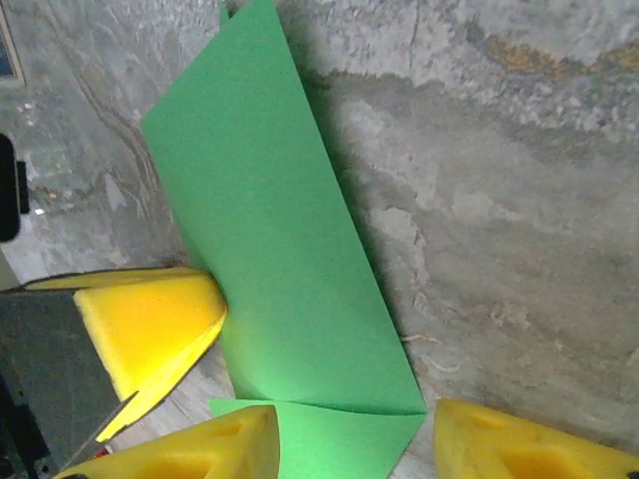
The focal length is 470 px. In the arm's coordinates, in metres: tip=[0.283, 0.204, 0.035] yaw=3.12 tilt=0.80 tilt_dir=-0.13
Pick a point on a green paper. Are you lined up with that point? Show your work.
Green paper: pixel (309, 337)
Going straight down, the gripper lands at: (419, 380)
Error right in the picture ≈ -0.034 m
Error up in the picture ≈ -0.002 m
Picture right, in the arm's axes = (cos(yaw), sin(yaw)) = (cos(3.12), sin(3.12)) = (-1.000, 0.022)
Picture up, in the arm's axes = (-sin(yaw), cos(yaw)) = (-0.022, -1.000)
Move = error right · picture right + error up · picture up = -0.034 · (-1.000, 0.022) + (-0.002) · (-0.022, -1.000) = (0.034, 0.001) m
New position = tip + move = (0.283, 0.204) + (0.034, 0.001) = (0.317, 0.205) m
Length of the move = √(0.034² + 0.001²) = 0.034 m
Lined up (within 0.02 m)? 0.034 ≥ 0.02, so no
